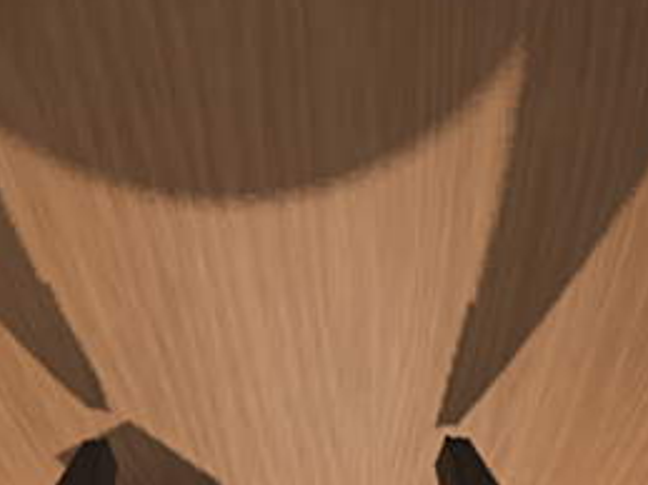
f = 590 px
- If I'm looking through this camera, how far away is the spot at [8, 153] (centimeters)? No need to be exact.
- 8 centimeters
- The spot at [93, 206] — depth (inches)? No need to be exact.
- 4 inches
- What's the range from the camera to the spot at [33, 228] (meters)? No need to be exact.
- 0.09 meters
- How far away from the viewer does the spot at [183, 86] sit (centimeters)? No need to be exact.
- 8 centimeters
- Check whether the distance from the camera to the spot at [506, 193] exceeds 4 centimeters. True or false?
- true
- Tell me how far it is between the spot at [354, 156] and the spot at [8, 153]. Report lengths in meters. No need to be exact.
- 0.05 meters
